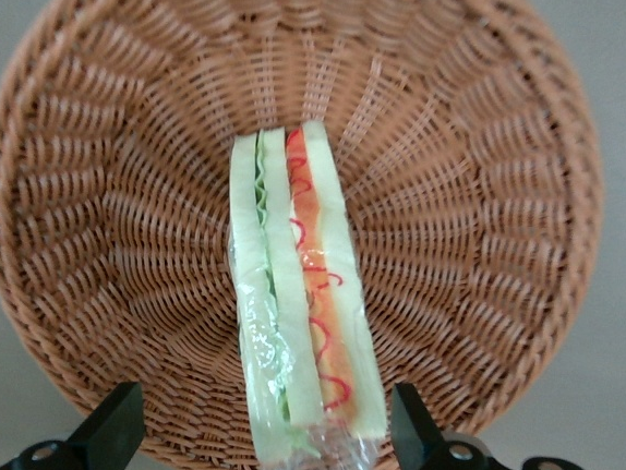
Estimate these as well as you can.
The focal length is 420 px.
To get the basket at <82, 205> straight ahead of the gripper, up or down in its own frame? up
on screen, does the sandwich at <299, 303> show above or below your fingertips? above
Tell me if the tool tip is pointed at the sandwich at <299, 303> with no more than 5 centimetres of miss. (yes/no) yes
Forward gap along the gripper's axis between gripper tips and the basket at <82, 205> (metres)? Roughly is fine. 0.08 metres
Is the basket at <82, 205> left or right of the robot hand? left
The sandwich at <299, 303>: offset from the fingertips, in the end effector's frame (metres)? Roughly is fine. 0.01 metres right, then 0.03 metres up, then 0.01 metres forward
